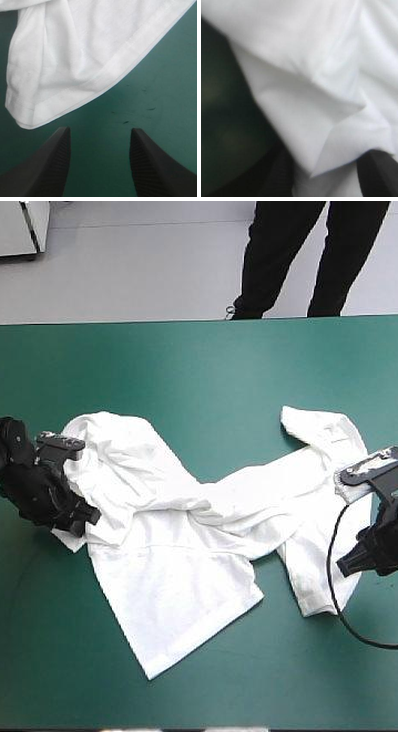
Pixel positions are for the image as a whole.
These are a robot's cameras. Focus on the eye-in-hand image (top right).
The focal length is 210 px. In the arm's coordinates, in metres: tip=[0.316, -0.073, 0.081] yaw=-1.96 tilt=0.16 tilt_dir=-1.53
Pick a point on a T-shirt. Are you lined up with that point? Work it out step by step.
T-shirt: at (354, 77)
Where the gripper would land: (328, 148)
Offset right in the picture ≈ 0.014 m
Offset up in the picture ≈ 0.039 m
Picture right, in the arm's axes = (cos(yaw), sin(yaw)) = (cos(-1.96), sin(-1.96)) = (-0.379, -0.925)
Picture up, in the arm's axes = (-sin(yaw), cos(yaw)) = (0.925, -0.379)
Move = offset right · picture right + offset up · picture up = 0.014 · (-0.379, -0.925) + 0.039 · (0.925, -0.379) = (0.031, -0.028) m
Target = tip + move = (0.316, -0.073) + (0.031, -0.028) = (0.347, -0.101) m
Distance to move = √(0.031² + (-0.028)²) = 0.042 m
Lined up (within 0.02 m)? 0.042 ≥ 0.02, so no
